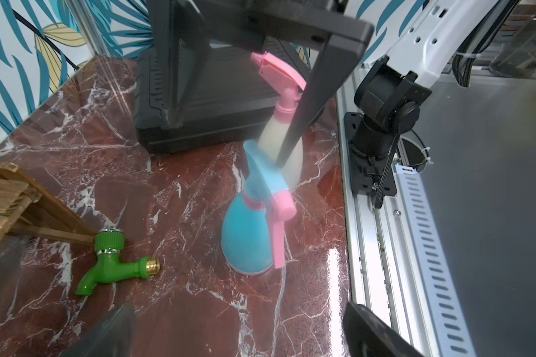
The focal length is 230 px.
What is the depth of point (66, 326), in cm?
29.0
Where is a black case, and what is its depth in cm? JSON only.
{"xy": [228, 112], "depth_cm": 41.0}
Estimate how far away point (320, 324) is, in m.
0.286
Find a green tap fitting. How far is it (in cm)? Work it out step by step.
Position in the image: (110, 270)
Edge pixels: (103, 229), (118, 280)
Apparent size = sqrt((118 - 103)**2 + (280 - 229)**2) = 53 px
Actual size ~ 6.9 cm
Distance = focal length * actual size / apparent size = 230 * 6.9 / 53 = 29.9 cm
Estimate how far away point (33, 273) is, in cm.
32.8
